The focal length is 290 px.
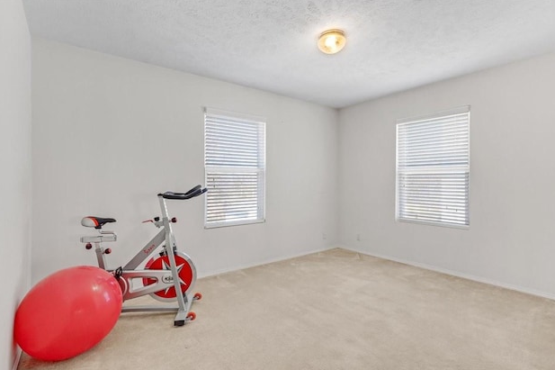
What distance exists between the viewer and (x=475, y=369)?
182 cm

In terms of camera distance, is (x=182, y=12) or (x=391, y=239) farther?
(x=391, y=239)

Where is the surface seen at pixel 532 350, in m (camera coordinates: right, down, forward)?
(1.80, 1.17, 2.02)

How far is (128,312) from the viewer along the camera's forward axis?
257 centimetres

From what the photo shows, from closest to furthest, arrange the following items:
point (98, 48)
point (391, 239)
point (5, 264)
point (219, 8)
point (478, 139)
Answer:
1. point (5, 264)
2. point (219, 8)
3. point (98, 48)
4. point (478, 139)
5. point (391, 239)

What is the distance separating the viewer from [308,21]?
92.4 inches

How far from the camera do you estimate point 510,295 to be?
9.84ft

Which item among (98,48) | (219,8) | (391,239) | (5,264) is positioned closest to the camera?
(5,264)

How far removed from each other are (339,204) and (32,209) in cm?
425

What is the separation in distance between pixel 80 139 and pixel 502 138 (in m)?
4.54

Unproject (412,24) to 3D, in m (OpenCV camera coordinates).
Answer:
(1.14, -1.35, 2.43)

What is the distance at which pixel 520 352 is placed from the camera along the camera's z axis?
78.6 inches

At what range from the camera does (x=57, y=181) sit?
271 centimetres

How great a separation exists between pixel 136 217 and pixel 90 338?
1436mm

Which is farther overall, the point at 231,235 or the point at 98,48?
the point at 231,235

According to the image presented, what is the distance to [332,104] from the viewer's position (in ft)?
16.3

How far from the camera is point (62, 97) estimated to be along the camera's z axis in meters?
2.74

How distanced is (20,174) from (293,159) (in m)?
3.31

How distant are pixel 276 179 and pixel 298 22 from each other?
7.71ft

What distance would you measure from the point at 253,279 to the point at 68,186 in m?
2.19

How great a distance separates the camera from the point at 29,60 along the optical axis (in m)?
2.47

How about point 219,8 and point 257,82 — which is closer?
point 219,8

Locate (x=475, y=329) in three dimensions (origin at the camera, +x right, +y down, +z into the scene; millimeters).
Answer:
(1604, 1167, 2315)
